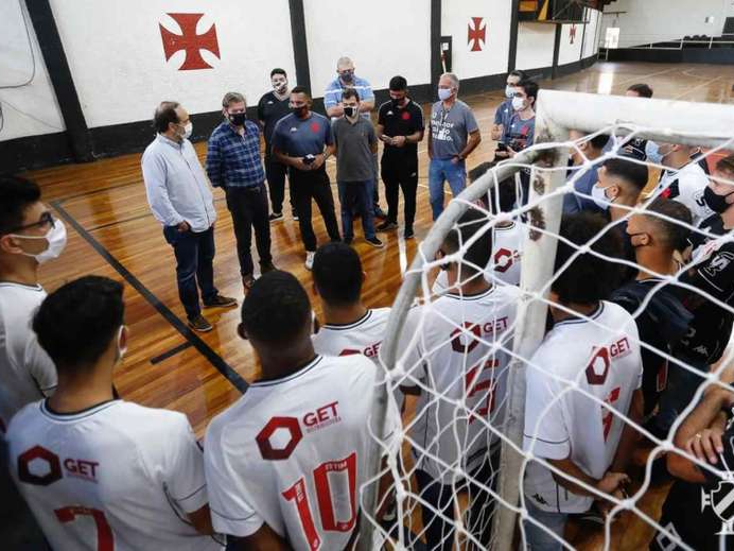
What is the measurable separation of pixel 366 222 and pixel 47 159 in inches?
241

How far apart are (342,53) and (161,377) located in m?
9.56

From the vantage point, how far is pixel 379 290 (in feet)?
12.4

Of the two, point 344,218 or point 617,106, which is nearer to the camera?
point 617,106

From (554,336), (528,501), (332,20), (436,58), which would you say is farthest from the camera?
(436,58)

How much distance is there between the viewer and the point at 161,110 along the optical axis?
2.78 m

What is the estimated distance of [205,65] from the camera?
8.55m

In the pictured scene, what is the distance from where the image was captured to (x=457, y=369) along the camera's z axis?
145 cm

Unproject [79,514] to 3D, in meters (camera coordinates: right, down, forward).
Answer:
(-0.68, 0.57, 1.07)

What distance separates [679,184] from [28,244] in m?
3.13

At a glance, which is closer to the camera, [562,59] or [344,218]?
[344,218]

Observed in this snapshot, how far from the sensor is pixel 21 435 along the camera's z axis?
1019mm

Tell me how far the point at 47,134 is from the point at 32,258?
7.21 metres

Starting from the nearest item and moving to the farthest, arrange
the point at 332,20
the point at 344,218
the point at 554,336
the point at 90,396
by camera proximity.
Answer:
the point at 90,396 → the point at 554,336 → the point at 344,218 → the point at 332,20

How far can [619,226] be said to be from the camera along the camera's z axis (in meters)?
1.81

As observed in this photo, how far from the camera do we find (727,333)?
211cm

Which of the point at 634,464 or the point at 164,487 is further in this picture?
the point at 634,464

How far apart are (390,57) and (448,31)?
7.75 ft

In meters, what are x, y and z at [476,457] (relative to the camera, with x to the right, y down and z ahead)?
(0.39, 0.64, 1.59)

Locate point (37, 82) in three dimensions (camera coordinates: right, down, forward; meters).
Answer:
(-5.10, -2.99, 6.95)

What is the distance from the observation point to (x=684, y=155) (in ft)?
9.49

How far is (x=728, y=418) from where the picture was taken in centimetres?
123

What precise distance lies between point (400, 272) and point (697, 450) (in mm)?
2986
